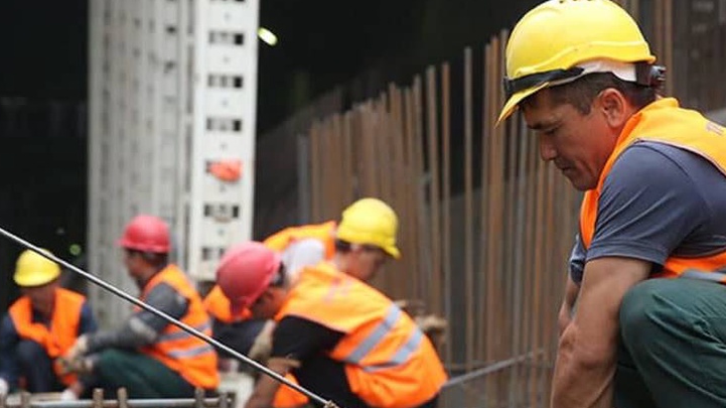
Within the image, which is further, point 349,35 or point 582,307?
point 349,35

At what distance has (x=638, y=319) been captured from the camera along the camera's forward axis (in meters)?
3.97

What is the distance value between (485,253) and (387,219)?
0.54m

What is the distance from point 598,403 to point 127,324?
618 cm

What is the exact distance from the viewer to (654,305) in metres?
3.96

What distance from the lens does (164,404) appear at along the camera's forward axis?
22.7ft

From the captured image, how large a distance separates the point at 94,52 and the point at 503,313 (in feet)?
30.5

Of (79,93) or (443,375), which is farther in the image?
(79,93)

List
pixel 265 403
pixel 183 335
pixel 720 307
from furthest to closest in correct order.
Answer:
1. pixel 183 335
2. pixel 265 403
3. pixel 720 307

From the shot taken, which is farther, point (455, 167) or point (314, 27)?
point (314, 27)

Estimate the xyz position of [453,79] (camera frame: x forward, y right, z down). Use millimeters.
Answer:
(16702, 740, -1020)

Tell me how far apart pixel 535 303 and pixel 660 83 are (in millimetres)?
4179

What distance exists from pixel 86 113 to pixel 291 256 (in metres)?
16.3

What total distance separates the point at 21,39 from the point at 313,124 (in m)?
13.4

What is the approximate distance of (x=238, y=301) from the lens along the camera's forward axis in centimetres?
915

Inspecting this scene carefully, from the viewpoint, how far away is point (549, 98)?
433 centimetres

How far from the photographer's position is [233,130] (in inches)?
438

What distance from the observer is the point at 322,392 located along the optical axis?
826 centimetres

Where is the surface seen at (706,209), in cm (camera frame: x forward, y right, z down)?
(404, 68, 1)

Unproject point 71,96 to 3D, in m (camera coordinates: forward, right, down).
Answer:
(27.12, -3.87, -1.43)

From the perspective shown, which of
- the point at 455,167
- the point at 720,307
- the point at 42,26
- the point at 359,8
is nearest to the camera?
the point at 720,307

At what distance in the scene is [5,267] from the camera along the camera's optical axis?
25449 mm

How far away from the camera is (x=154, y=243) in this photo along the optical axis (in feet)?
35.8
